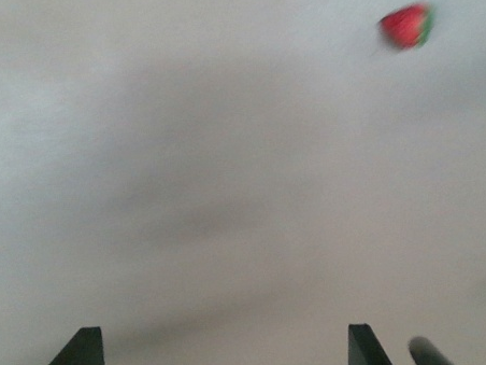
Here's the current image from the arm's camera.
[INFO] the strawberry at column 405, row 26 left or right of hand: right
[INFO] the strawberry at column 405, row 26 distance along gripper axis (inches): 6.4
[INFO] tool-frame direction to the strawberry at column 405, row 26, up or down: up
